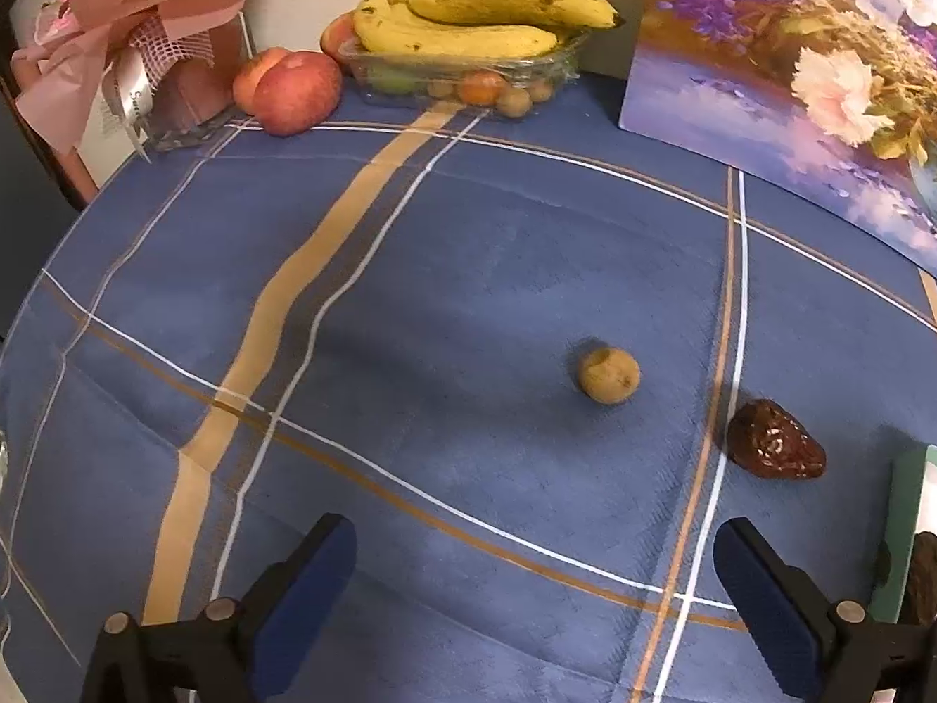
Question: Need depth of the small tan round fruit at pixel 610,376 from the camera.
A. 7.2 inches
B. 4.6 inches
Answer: A

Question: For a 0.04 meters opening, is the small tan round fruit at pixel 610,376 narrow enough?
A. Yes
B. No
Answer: A

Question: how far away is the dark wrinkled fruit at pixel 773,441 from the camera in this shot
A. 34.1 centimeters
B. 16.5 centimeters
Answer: B

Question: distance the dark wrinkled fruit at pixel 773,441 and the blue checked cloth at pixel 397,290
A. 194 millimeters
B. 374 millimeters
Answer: A

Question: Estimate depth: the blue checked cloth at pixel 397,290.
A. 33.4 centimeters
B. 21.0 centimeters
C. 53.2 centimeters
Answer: B

